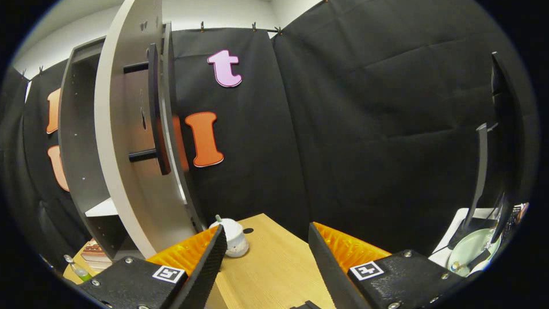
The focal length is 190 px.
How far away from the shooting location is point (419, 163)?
0.542 metres

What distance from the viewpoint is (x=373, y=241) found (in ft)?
2.298

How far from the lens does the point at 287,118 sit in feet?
3.665

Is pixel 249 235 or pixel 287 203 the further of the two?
pixel 287 203

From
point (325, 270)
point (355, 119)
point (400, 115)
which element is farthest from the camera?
point (355, 119)

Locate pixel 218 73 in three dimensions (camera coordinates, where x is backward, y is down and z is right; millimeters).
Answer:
(-901, -513, -309)

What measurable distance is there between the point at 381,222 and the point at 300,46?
124.8cm

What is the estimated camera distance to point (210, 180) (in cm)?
83.2

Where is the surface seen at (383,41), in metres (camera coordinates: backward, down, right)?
(-0.562, -0.556, 0.503)

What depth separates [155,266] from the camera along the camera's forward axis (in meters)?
0.063

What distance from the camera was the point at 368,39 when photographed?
2.038 feet

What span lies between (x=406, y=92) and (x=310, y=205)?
34.24 inches

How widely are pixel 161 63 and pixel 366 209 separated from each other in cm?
102.9

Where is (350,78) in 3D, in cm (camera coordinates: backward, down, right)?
(-76.2, -40.7, 37.7)

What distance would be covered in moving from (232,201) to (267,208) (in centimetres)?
20.8

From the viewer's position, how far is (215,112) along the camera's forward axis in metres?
0.874

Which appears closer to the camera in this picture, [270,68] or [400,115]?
[400,115]

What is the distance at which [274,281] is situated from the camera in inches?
16.38

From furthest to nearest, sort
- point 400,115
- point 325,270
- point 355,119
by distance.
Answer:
point 355,119 → point 400,115 → point 325,270

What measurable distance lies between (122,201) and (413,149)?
31.63 inches

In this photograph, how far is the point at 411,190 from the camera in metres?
0.571

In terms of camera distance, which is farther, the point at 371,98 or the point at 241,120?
the point at 241,120

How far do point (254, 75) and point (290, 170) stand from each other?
27.47 inches
